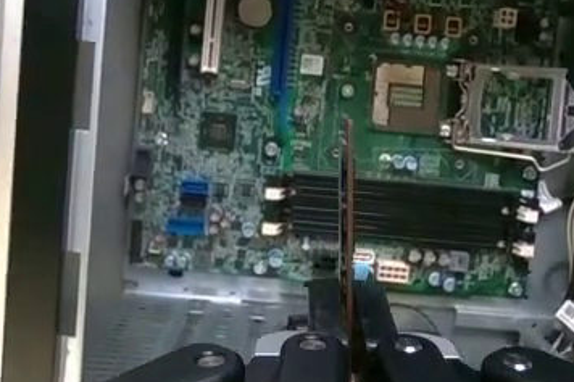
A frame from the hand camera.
If the small square chip at (215, 126) slid into the square processor socket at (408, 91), which way would the square processor socket get knocked from the camera's view, left or right?

right

Which way, right or left in the image, would the square processor socket be shoved if the small square chip at (215, 126) were pushed straight into it?

right

